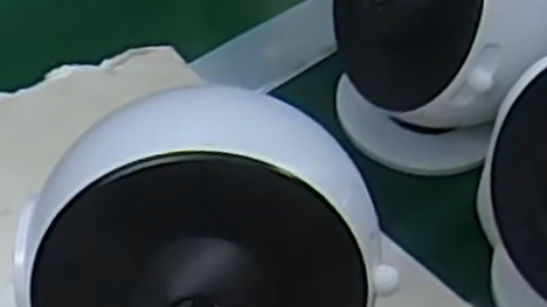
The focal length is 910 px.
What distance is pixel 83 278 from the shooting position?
0.29 m

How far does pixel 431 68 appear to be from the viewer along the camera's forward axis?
1.165 ft

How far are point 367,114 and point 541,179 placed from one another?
127 mm

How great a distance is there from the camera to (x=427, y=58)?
0.36 metres

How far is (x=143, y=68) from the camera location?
44.9 centimetres

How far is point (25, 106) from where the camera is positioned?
43.4 centimetres

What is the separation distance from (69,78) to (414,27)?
0.584 feet

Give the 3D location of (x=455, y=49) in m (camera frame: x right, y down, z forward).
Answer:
(0.070, -0.040, 0.345)

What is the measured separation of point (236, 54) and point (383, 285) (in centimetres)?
22.3

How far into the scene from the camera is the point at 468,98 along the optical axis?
0.35 meters

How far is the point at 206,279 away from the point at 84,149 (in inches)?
2.13

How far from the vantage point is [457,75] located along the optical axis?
0.35 metres

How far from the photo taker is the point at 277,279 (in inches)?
11.18

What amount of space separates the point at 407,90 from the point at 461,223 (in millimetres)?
67

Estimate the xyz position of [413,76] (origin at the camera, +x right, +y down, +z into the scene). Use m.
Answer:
(0.057, -0.031, 0.364)

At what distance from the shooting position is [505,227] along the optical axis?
33.0 centimetres

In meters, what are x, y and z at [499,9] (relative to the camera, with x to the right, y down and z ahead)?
(0.086, -0.055, 0.337)
